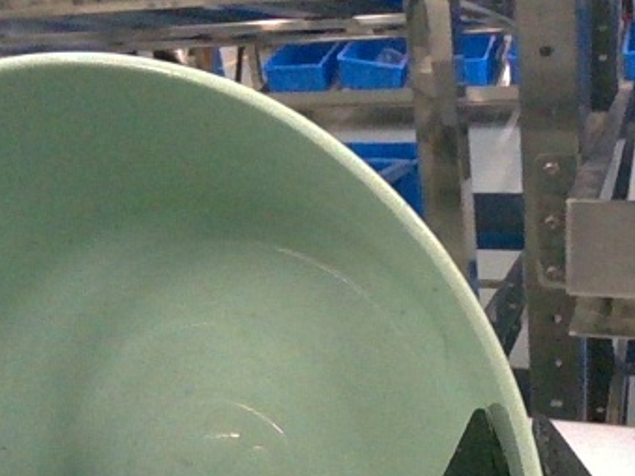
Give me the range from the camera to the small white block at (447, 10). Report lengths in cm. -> I don't see any small white block in this image.
At which pixel can you see the green bowl, and how far away, in cm? -> (111, 420), 13.6 cm
Tell me which of point (102, 418) and point (517, 53) is more distant from the lens. -> Point (517, 53).
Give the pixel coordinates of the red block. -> I don't see a red block.
